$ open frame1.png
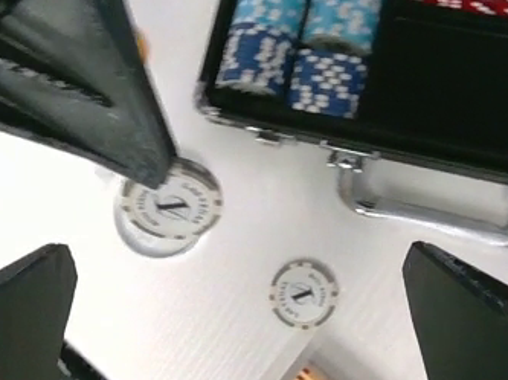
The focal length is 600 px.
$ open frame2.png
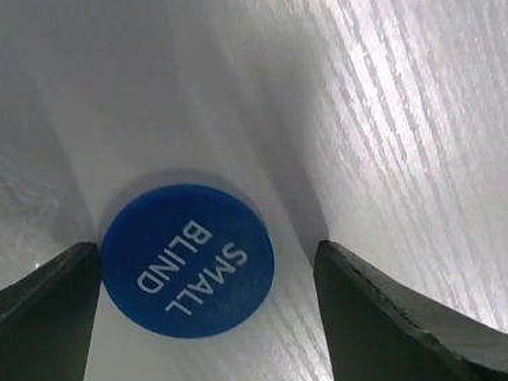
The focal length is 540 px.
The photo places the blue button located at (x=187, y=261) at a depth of 148 mm.
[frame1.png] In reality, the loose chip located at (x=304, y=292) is 40 mm wide.
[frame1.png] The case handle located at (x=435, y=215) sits 340 mm from the camera.
